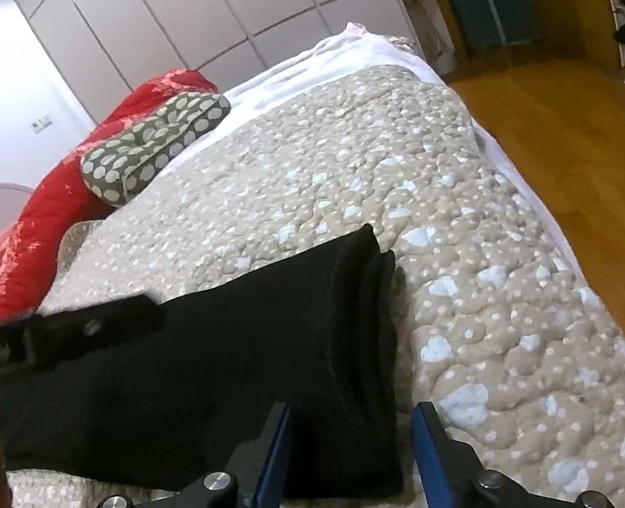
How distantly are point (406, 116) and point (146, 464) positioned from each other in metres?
0.352

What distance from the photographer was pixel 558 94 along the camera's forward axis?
141.0 cm

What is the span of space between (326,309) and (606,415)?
0.391 feet

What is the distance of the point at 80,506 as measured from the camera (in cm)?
15.9

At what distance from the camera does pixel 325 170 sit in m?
0.295

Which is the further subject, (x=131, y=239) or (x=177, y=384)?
(x=131, y=239)

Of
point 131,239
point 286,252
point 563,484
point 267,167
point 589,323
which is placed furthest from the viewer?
point 131,239

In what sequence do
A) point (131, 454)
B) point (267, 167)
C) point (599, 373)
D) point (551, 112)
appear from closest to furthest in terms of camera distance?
1. point (599, 373)
2. point (131, 454)
3. point (267, 167)
4. point (551, 112)

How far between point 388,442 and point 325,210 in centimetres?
17.2

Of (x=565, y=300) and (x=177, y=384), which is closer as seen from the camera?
(x=565, y=300)

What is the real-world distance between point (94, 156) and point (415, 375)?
918 millimetres

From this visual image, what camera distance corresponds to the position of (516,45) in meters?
2.323

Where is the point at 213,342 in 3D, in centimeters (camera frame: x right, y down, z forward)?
(-5.1, 4.3, 17.2)

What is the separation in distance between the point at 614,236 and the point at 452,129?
0.803 metres

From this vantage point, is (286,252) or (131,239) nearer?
(286,252)

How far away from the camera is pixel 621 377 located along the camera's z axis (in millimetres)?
96

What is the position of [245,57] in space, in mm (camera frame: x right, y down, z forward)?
(-423, -1219, 1921)

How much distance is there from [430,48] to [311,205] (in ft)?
8.098

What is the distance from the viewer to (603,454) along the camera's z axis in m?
0.075

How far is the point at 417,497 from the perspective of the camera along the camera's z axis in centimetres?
9.3

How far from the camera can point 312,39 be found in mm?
1830

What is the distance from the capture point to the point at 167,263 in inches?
13.36

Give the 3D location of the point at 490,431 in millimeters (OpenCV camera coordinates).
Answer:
(61, 59, 99)
